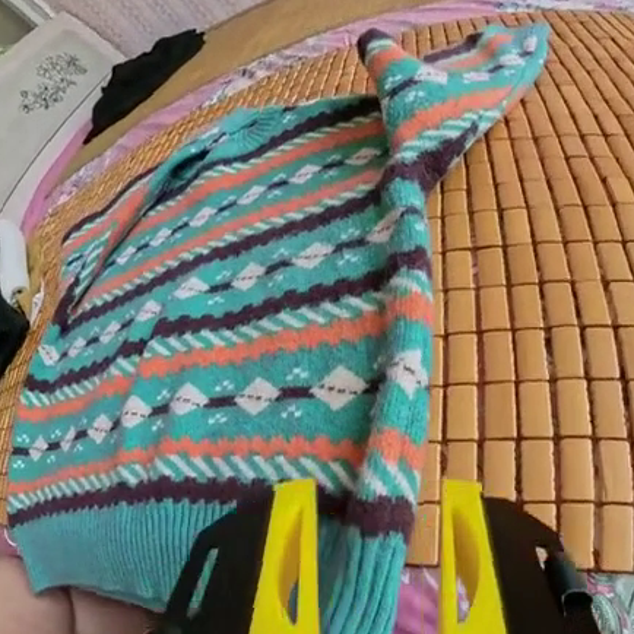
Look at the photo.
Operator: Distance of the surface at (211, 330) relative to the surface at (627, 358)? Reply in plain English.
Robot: Estimated: 13.4 inches.
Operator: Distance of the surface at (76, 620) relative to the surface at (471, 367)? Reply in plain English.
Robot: Estimated: 23.6 inches.
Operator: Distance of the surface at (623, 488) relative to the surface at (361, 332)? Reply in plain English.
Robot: Estimated: 8.1 inches.
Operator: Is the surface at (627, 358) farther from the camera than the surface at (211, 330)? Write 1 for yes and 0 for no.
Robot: 0
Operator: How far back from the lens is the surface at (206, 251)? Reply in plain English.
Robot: Roughly 18.7 inches from the viewpoint.
